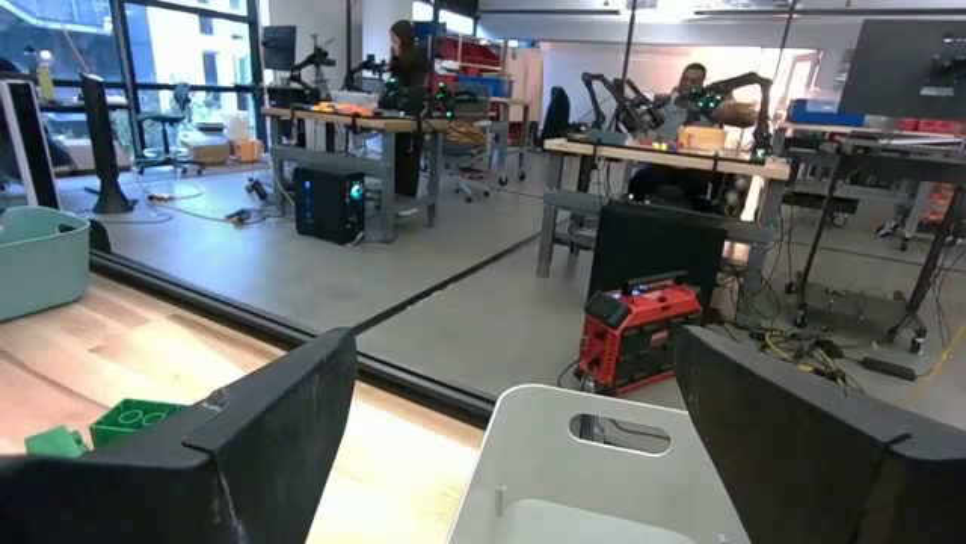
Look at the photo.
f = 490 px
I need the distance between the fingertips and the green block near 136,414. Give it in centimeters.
33.6 centimetres
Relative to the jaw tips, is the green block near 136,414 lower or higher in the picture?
lower
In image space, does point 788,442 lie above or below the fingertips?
below
